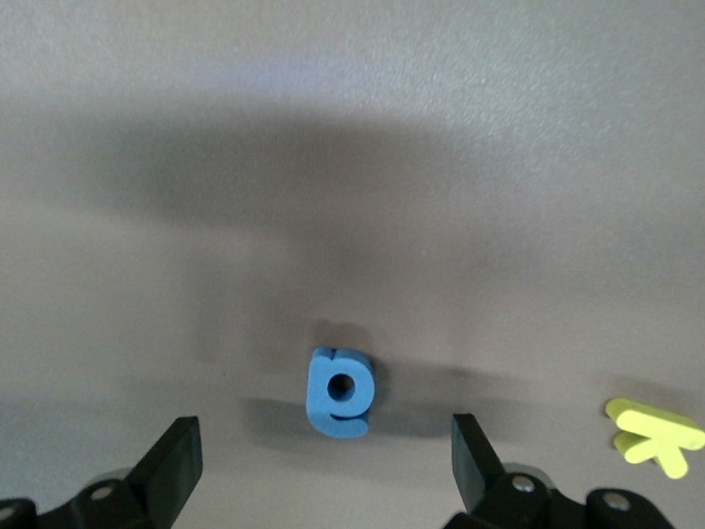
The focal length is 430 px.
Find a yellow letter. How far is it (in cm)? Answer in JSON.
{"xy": [654, 435], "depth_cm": 14.2}
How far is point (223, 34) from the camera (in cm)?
12.0
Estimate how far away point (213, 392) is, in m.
0.16
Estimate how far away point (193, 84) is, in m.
0.12
